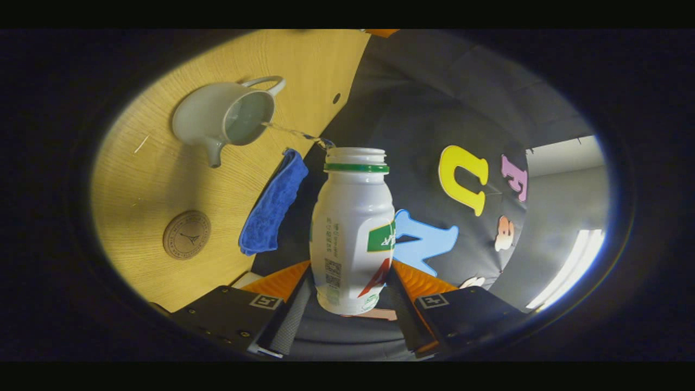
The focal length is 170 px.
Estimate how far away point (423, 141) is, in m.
0.50
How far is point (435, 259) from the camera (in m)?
0.52
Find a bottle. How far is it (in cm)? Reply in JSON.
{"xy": [353, 224], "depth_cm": 9.0}
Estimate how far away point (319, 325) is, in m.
0.44
